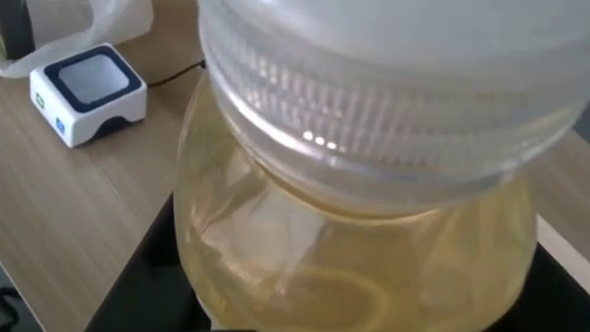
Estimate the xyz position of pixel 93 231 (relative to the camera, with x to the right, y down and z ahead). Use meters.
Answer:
(-0.227, 0.074, 0.423)

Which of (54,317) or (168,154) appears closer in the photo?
(54,317)

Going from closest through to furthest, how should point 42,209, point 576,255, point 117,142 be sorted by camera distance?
point 576,255 → point 42,209 → point 117,142

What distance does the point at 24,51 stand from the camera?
491 mm

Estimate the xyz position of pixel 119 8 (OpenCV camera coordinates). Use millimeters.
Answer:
(-250, -224, 535)

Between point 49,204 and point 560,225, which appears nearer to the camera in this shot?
point 560,225

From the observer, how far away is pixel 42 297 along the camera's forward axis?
1.197 ft

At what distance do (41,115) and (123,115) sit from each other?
10.4cm

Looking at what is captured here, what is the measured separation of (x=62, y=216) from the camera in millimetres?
418

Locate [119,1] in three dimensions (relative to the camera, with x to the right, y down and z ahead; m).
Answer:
(-0.251, -0.235, 0.537)

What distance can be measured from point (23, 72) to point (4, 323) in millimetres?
750

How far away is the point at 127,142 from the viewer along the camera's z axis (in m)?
0.507

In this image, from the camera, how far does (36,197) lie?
0.417 m

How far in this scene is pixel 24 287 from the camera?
36.3cm

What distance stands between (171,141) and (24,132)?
0.175 metres

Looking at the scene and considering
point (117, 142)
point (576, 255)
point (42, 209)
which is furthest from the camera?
point (117, 142)

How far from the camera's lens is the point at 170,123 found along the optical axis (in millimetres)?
557

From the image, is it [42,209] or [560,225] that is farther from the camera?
[42,209]

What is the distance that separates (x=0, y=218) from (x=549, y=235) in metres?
0.526

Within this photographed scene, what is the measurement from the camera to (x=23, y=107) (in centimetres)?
47.1

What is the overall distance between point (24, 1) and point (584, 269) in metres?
0.637

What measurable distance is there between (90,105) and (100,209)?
124 mm

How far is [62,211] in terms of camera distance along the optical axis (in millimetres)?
421
